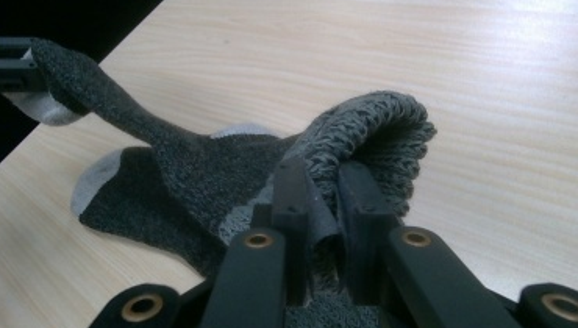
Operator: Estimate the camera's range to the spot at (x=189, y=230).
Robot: Depth: 25.8 centimetres.
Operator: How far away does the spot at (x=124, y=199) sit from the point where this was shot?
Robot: About 29.3 centimetres from the camera.
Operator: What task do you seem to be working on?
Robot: I seem to be handling grey socks on a table, perhaps to fold or pair them.
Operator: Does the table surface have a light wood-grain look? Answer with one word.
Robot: Yes
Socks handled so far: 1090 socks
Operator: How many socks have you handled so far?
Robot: I have handled 1090 socks so far.
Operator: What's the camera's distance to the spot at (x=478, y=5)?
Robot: That's 29.1 centimetres.
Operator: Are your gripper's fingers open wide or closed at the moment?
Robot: My gripper is mostly closed, with its fingers pinching some fabric.
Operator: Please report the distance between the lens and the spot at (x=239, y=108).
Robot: I'd estimate 32.3 centimetres.
